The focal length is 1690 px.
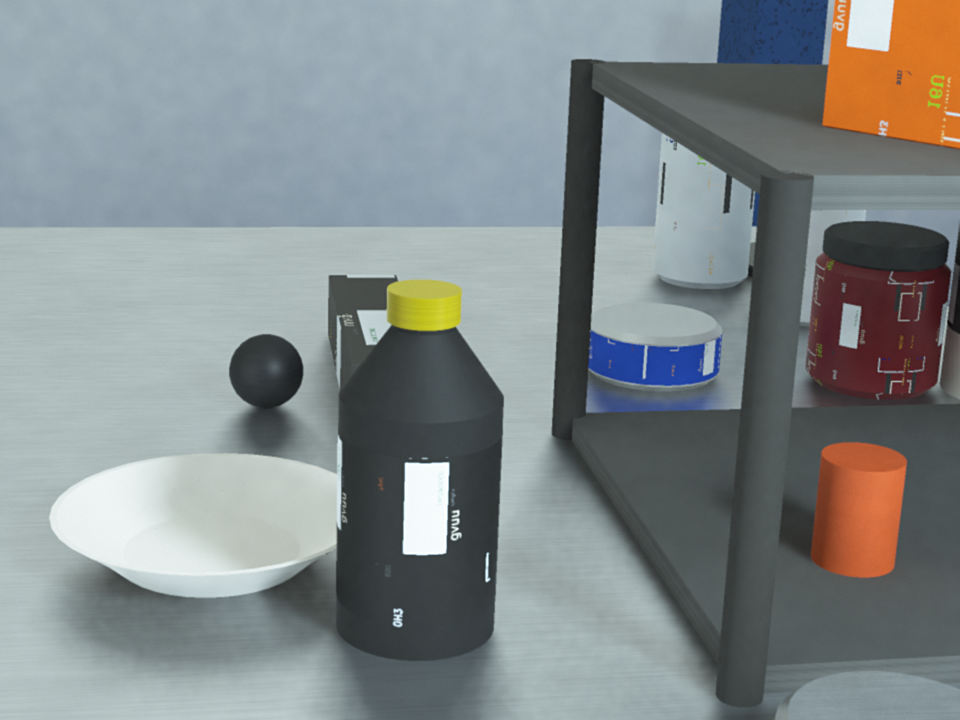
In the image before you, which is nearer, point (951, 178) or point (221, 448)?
point (951, 178)

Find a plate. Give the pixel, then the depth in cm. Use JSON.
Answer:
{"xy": [202, 521], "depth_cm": 80.7}

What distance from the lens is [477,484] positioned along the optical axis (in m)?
0.676

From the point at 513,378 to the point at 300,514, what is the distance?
0.272 metres

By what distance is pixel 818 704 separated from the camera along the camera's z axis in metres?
0.595

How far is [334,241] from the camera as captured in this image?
54.16 inches

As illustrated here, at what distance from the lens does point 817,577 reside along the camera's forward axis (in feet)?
2.464

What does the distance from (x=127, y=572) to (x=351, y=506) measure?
0.109m

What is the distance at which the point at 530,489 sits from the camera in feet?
2.865

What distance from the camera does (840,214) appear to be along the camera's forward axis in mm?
1161

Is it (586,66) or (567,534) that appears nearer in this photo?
(567,534)

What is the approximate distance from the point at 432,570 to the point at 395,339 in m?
0.094

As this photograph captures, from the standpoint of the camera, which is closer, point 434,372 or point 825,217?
point 434,372

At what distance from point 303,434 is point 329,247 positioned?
0.437 meters

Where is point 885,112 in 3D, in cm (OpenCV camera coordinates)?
(16.6, -10.2, 69.3)

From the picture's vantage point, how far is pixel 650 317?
1065mm

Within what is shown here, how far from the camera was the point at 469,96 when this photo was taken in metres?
3.950

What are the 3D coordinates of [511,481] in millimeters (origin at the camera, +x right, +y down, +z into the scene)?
(16, 64, 883)

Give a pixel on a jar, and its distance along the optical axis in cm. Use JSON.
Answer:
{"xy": [700, 222], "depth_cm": 125.4}
